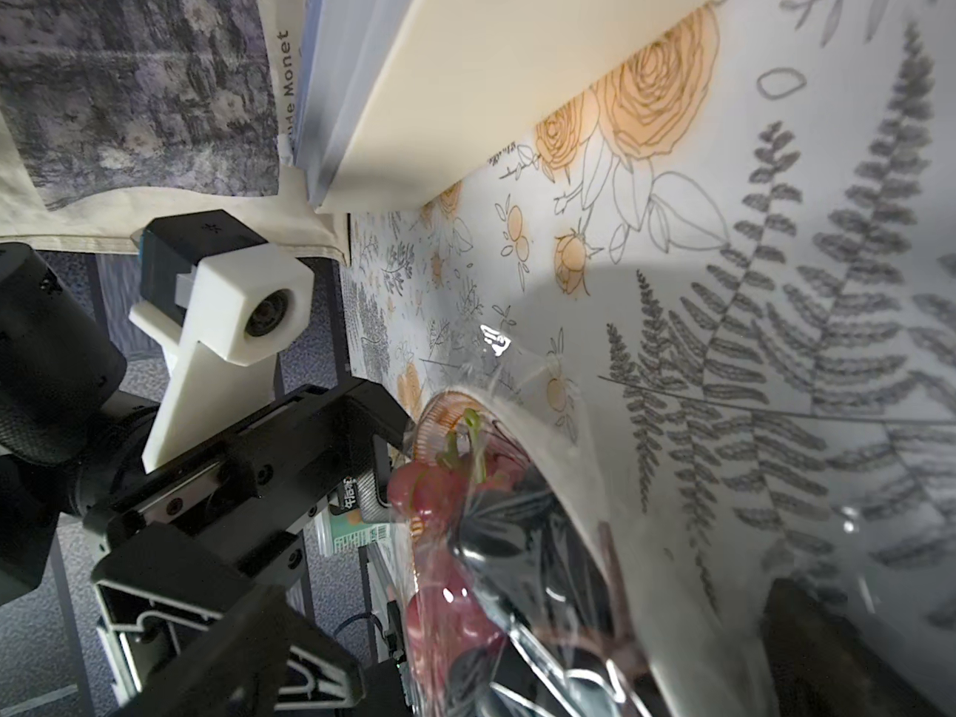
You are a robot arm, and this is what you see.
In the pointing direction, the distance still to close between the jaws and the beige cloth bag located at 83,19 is 31.5 centimeters.
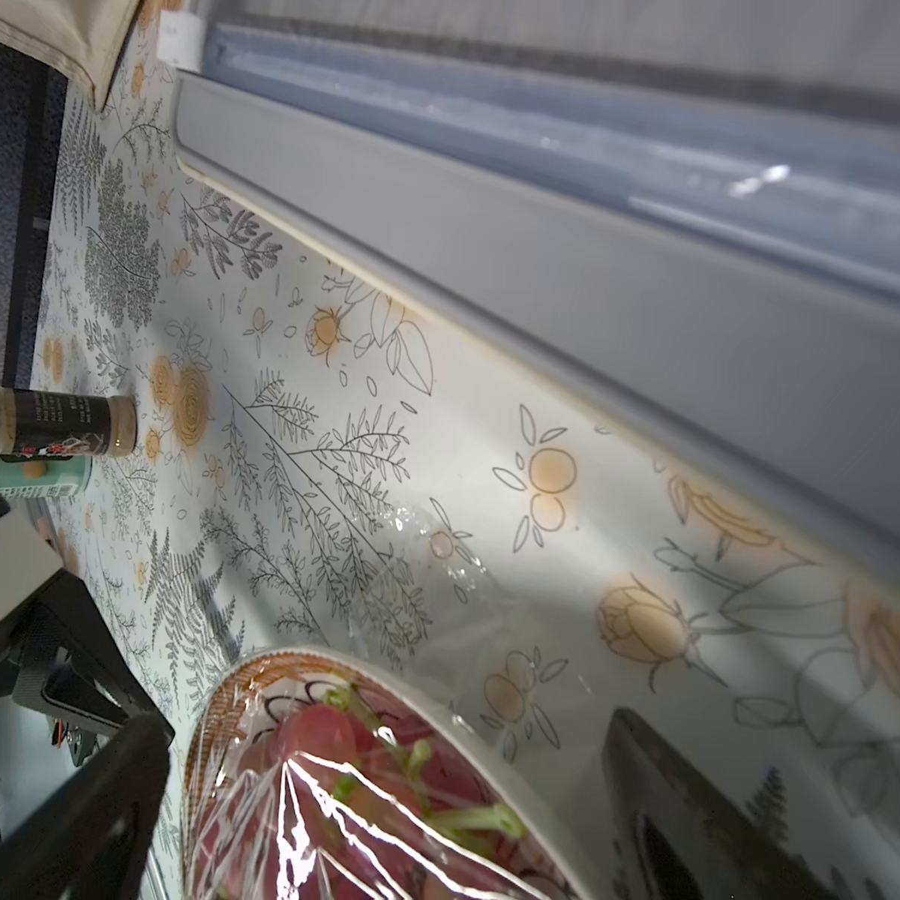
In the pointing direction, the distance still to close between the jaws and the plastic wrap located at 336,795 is 1.3 centimeters.
